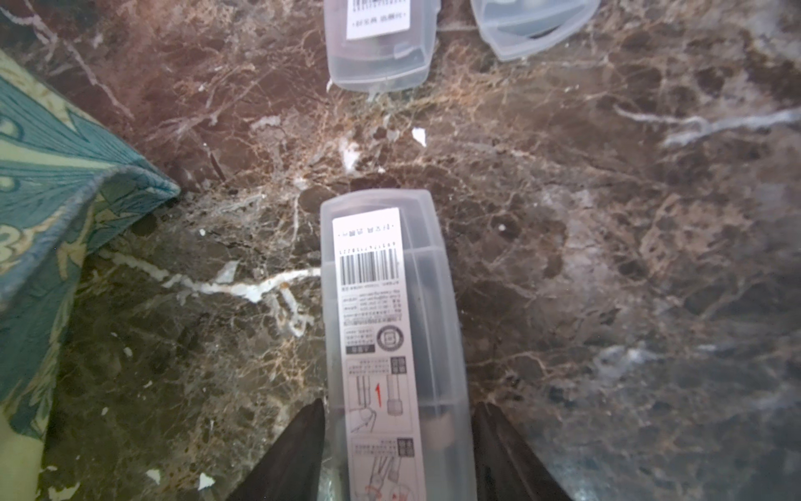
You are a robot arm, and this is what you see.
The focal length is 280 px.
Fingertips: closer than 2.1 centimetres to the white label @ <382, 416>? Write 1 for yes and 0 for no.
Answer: 1
